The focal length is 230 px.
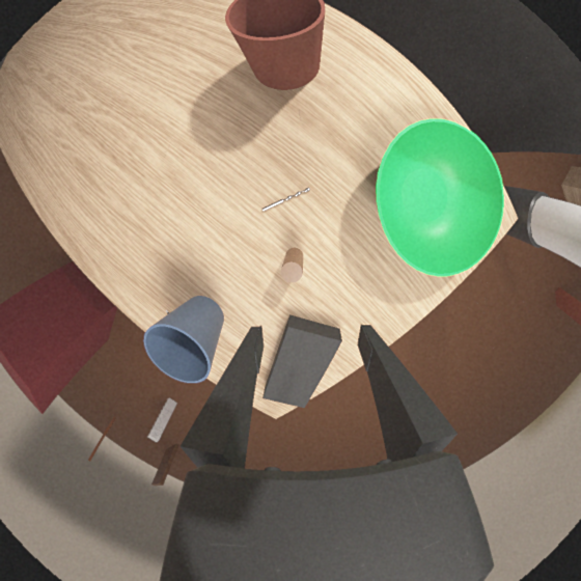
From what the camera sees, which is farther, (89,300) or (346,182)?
(89,300)

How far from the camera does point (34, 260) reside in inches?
41.35

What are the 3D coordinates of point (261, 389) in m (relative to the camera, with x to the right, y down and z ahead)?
(-0.050, 0.173, 0.375)

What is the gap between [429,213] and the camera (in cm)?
22.7

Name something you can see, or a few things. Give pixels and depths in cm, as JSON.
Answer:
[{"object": "cylinder", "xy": [293, 266], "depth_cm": 21.7}, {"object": "box", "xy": [301, 361], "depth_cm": 30.0}, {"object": "bowl", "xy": [439, 197], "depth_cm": 21.7}, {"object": "cup", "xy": [178, 347], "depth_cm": 28.2}, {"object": "mug", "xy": [280, 53], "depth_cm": 11.0}]

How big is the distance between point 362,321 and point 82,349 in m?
1.424

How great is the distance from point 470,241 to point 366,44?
0.266 meters

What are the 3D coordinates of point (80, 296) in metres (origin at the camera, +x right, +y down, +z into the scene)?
(-1.179, 0.032, 0.909)

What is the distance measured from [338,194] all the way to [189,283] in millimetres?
223

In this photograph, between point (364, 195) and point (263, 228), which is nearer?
point (364, 195)

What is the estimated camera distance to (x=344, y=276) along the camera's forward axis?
0.275 meters

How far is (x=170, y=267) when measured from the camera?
286 mm

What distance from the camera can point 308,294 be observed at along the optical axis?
28.9 cm

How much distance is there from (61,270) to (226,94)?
1.453 meters

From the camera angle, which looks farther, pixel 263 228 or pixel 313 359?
pixel 313 359

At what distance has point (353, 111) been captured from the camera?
0.624 ft

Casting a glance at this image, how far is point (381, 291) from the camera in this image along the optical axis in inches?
11.00

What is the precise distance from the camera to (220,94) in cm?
18.7
